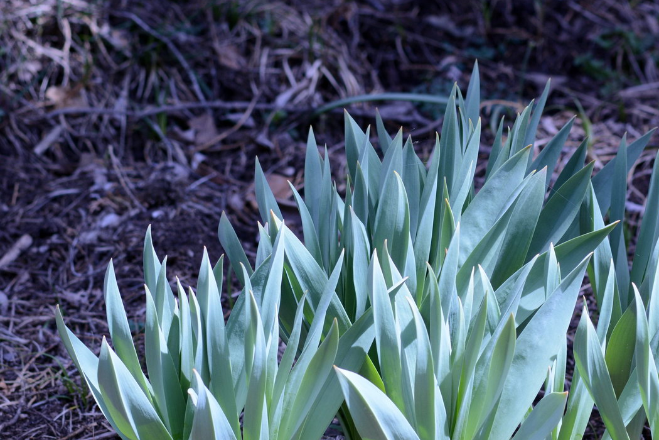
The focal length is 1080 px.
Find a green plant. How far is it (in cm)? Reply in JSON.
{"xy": [430, 219], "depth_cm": 78.2}
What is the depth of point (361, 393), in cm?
63.0
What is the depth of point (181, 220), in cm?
120.9
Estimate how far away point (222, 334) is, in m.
0.713
